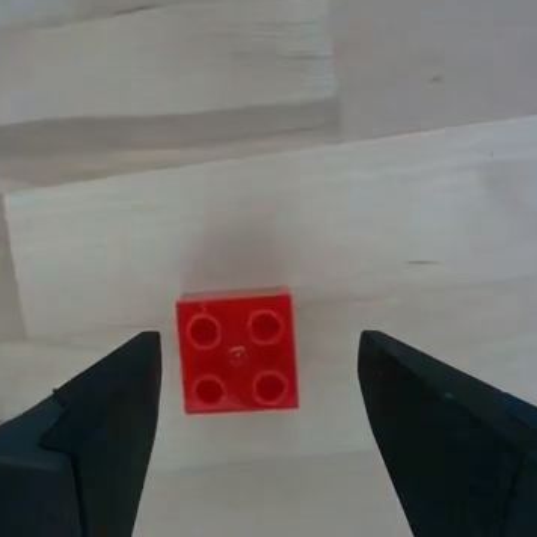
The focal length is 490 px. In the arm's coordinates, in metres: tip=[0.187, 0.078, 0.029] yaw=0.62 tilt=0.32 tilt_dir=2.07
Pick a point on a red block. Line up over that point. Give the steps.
Red block: at (237, 352)
Where the gripper would land: (242, 338)
Offset right in the image ~ -0.002 m
Offset up in the image ~ -0.004 m
Image right, in the arm's axes = (cos(yaw), sin(yaw)) = (cos(0.62), sin(0.62)) = (0.814, 0.581)
Image up, in the arm's axes = (-sin(yaw), cos(yaw)) = (-0.581, 0.814)
Move = offset right * image right + offset up * image up = -0.002 * (0.814, 0.581) + (-0.004) * (-0.581, 0.814) = (0.001, -0.004) m
New position = tip + move = (0.187, 0.078) + (0.001, -0.004) = (0.188, 0.074) m
Distance to move = sqrt(0.001**2 + (-0.004)**2) = 0.004 m
Lined up already (within 0.02 m)? 0.004 < 0.02, so yes
